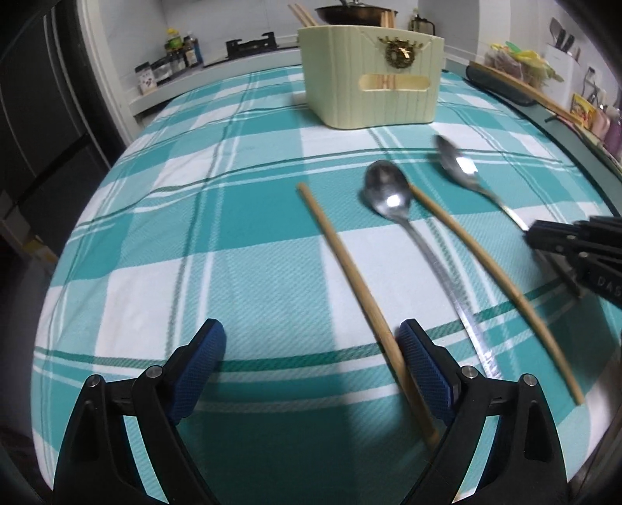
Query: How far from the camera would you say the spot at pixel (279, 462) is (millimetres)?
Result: 81
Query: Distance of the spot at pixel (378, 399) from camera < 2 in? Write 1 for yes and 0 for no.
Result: 0
